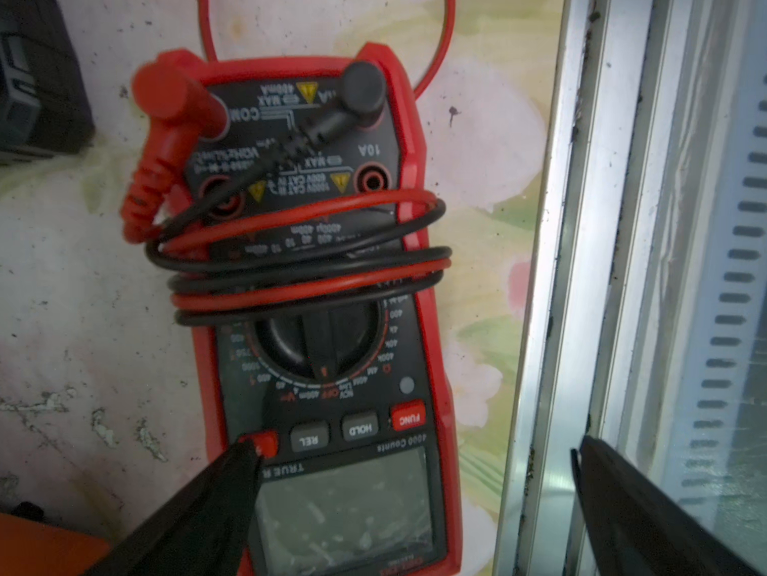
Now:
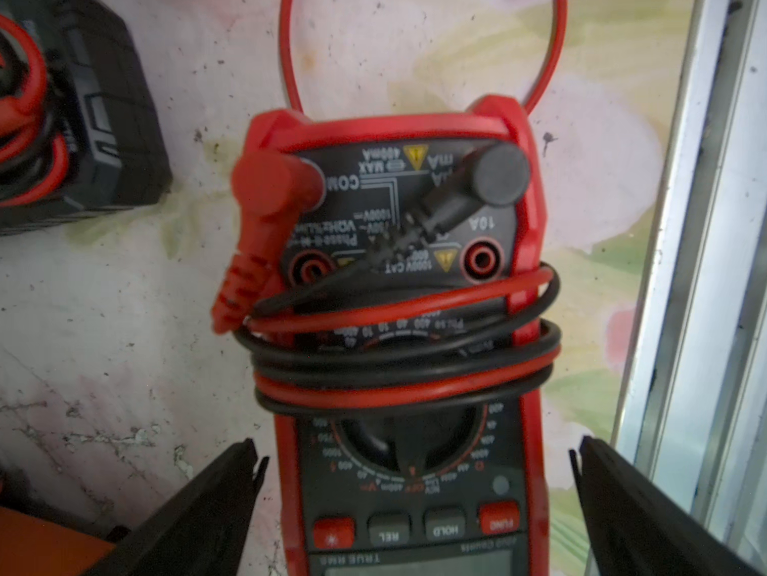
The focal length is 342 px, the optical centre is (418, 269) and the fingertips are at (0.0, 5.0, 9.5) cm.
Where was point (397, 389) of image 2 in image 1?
[300, 285]
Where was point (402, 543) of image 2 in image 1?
[321, 446]
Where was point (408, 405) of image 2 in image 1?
[311, 299]
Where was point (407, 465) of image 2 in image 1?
[319, 367]
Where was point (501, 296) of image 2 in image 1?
[390, 208]
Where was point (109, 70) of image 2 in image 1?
[29, 14]
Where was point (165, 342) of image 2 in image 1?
[84, 299]
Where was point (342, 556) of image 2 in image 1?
[267, 470]
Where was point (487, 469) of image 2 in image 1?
[394, 372]
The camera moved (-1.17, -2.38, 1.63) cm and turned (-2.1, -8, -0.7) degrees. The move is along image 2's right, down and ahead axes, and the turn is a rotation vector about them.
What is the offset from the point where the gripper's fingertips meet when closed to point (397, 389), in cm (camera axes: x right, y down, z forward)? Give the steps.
In image 1: (300, 285)
Lens distortion: small
Corrected for the turn = (300, 285) rotated by (2.1, 8, 0.7) degrees = (351, 271)
Disparity in y = 271 - 389 = -118 px
Pixels from centre = 271 - 269 = 2 px
Depth = (focal length * move down - pixels from centre * move ahead) / disparity = (342 * (-2.38) - 2 * 1.63) / (-118) = (-813.96 - 3.26) / (-118) = -817.22 / (-118) = 6.9 cm
Right of the camera = (x - centre x) * depth / focal length = (397 - 418) * 6.9 / 342 = -0.4 cm
Down from the camera = (y - centre y) * depth / focal length = (389 - 269) * 6.9 / 342 = 2.4 cm
From the fingertips = (right, down, depth) - fingertips = (-0.4, 2.4, 6.9) - (0.0, 5.0, 9.5) = (-0.4, -2.6, -2.6) cm
If I closed now, would that point be between the fingertips? no
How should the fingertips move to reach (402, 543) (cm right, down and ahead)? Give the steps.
In image 1: (321, 446)
Lens distortion: small
Corrected for the turn = (321, 446) rotated by (2.1, 8, 0.7) degrees = (370, 425)
Disparity in y = 425 - 543 = -118 px
Pixels from centre = 425 - 269 = 156 px
Depth = (focal length * move down - pixels from centre * move ahead) / disparity = (342 * (-2.38) - 156 * 1.63) / (-118) = (-813.96 - 254.28) / (-118) = -1068.24 / (-118) = 9.1 cm
Right of the camera ~ -0.4 cm
Down from the camera ~ 6.8 cm
From the fingertips = (right, down, depth) - fingertips = (-0.4, 6.8, 9.1) - (0.0, 5.0, 9.5) = (-0.4, 1.8, -0.4) cm
If I closed now, would that point be between the fingertips? maybe
